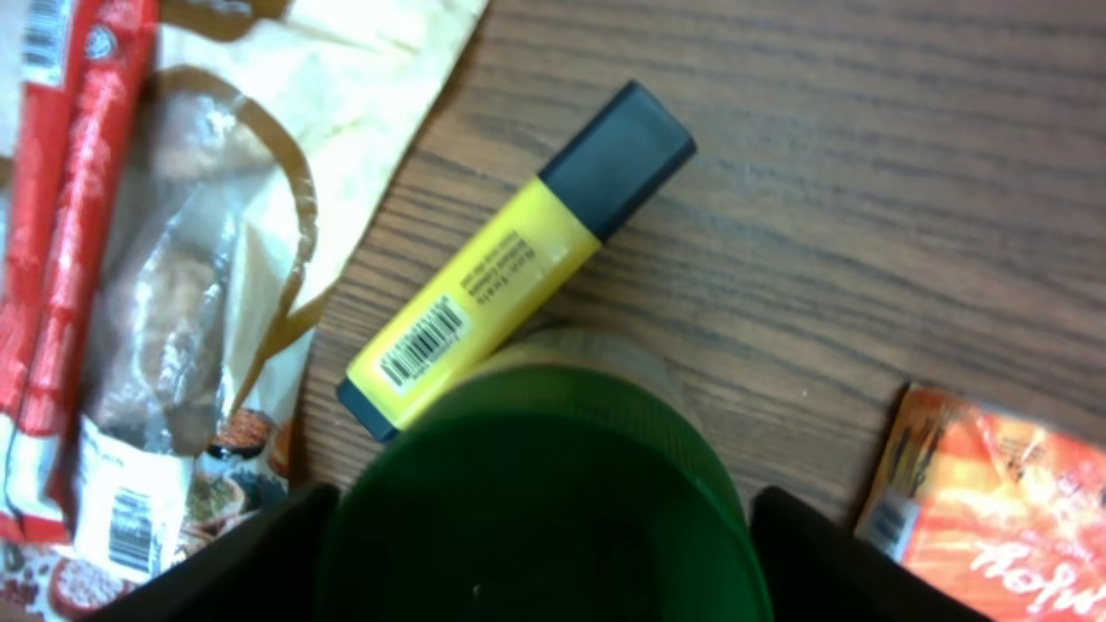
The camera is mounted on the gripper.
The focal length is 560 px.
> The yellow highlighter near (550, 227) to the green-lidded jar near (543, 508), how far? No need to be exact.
Roughly 0.08 metres
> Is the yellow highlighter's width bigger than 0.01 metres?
Yes
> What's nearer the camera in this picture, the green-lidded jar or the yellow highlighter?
The green-lidded jar
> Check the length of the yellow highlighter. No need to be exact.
Roughly 0.11 metres
